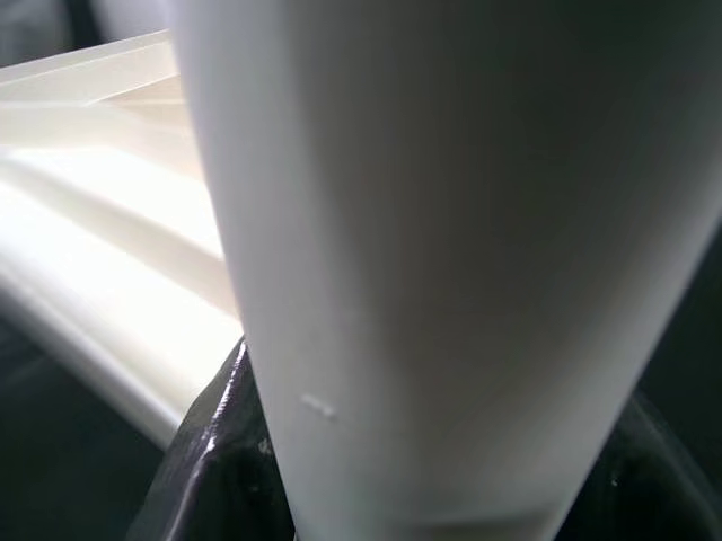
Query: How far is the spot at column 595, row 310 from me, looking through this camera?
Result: 6.1 centimeters.
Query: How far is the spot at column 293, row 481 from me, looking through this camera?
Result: 6.0 centimeters.
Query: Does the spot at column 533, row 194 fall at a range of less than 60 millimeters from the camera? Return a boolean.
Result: True
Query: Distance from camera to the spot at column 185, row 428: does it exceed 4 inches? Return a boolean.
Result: False
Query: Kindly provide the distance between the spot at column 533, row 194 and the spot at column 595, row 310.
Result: 2.5 centimeters.
